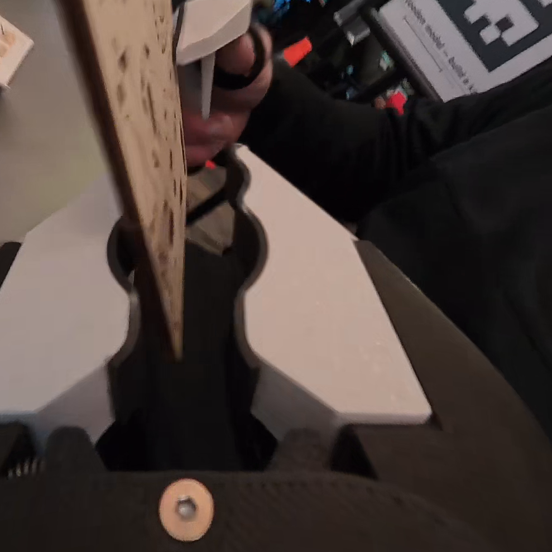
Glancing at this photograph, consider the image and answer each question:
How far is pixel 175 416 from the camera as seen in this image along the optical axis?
318 millimetres

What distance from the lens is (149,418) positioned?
30.2 cm

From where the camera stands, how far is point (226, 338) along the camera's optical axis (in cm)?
39.2

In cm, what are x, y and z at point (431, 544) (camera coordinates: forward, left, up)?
(5.6, -1.5, -2.7)

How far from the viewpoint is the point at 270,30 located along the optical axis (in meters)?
3.991

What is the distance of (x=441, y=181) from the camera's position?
0.393 m

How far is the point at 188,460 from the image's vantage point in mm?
316

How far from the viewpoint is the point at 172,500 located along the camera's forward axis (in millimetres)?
55

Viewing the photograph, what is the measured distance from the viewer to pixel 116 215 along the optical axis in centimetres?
9.5

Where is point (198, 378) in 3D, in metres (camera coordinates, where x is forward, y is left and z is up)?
(0.350, 0.062, -0.074)

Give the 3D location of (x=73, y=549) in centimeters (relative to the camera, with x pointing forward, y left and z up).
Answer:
(4.9, 2.1, -2.8)

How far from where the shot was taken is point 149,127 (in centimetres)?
9.4
